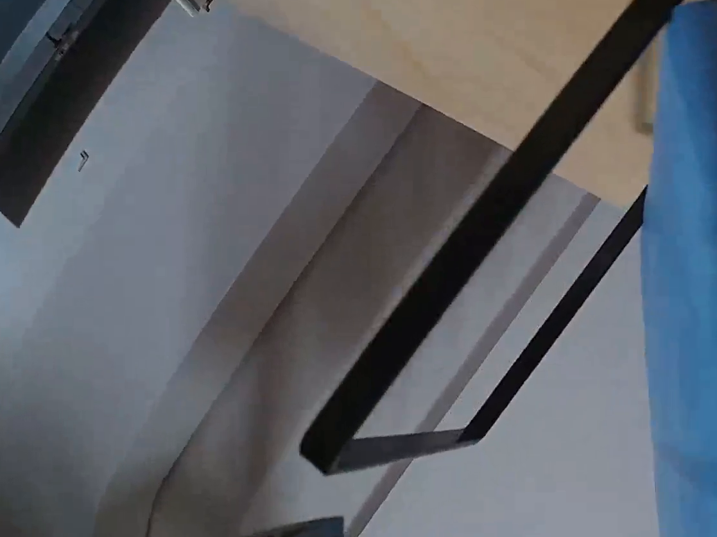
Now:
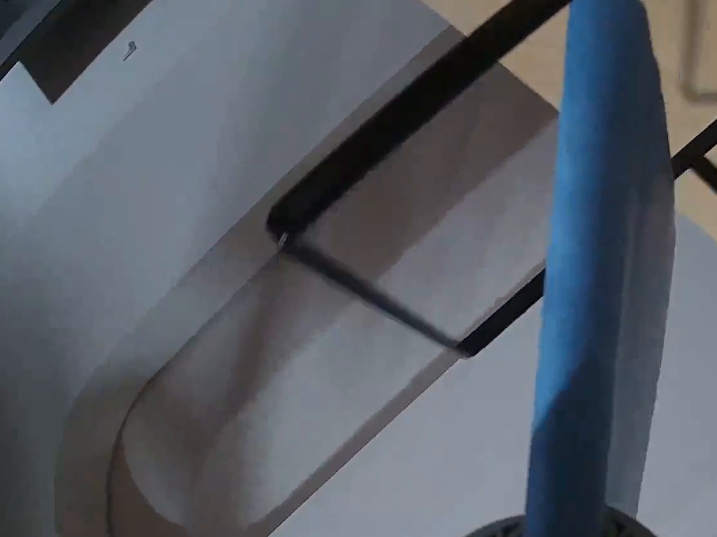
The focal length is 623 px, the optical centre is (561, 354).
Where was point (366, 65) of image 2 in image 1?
[313, 127]
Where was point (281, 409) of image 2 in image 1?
[299, 478]
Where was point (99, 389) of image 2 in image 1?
[119, 496]
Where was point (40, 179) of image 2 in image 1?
[22, 303]
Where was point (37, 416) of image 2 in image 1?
[64, 534]
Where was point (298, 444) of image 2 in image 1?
[322, 509]
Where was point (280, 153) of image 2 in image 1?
[247, 230]
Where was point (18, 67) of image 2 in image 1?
out of view
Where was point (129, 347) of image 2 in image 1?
[140, 448]
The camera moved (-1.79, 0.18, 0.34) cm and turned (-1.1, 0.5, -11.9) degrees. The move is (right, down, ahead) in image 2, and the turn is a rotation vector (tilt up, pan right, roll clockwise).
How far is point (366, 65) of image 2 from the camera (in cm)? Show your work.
Same point in image 1: (313, 127)
Lens distortion: too large to triangulate
Depth by eye ≈ 167.9 cm
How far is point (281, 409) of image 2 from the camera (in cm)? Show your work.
Same point in image 1: (299, 478)
Lens distortion: small
Corrected for the turn = (299, 478) rotated by (1.1, -0.5, 11.9) degrees = (275, 409)
Parallax in x = 275 - 281 = -6 px, too small to triangulate
Depth by eye ≈ 164.8 cm
